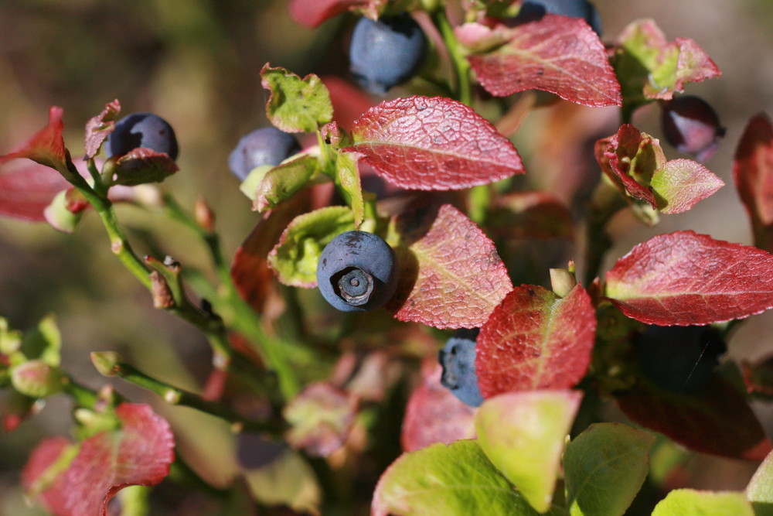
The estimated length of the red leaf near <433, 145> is 15 mm.
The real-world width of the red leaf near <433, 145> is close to 8 mm.
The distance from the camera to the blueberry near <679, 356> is 108 mm.
